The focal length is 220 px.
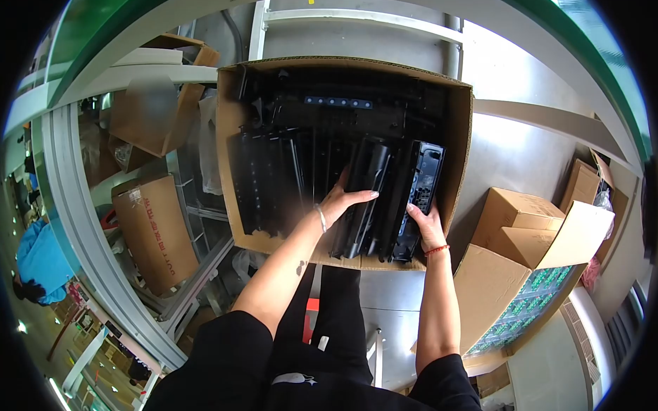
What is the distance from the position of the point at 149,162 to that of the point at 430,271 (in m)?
1.306

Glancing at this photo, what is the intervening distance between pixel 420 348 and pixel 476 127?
2.729ft

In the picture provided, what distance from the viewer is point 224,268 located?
1171mm

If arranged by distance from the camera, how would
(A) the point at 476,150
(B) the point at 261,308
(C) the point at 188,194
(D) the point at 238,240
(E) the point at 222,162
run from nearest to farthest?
1. (B) the point at 261,308
2. (E) the point at 222,162
3. (D) the point at 238,240
4. (A) the point at 476,150
5. (C) the point at 188,194

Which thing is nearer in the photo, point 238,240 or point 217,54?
point 238,240

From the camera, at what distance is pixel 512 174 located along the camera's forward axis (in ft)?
2.409

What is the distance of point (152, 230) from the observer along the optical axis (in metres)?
0.697

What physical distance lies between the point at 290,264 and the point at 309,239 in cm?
5.6

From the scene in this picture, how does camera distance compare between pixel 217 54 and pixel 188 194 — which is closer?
pixel 217 54

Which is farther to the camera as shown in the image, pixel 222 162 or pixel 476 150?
pixel 476 150

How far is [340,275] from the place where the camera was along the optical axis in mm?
595

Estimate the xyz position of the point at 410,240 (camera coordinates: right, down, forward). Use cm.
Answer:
(17.4, 7.4, 43.4)

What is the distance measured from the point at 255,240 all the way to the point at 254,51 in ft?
2.203

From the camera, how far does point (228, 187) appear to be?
0.435 m

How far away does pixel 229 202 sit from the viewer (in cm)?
44.5

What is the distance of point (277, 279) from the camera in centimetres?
30.5

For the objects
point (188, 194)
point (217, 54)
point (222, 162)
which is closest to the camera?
point (222, 162)

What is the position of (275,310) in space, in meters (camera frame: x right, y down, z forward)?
(-0.081, 0.159, 0.293)

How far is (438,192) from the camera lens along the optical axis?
0.428 meters

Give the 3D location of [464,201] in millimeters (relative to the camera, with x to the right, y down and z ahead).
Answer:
(627, -20, 860)

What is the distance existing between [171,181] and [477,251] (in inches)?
46.19

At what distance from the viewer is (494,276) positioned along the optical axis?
495 mm

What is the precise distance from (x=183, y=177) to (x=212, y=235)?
48.7cm
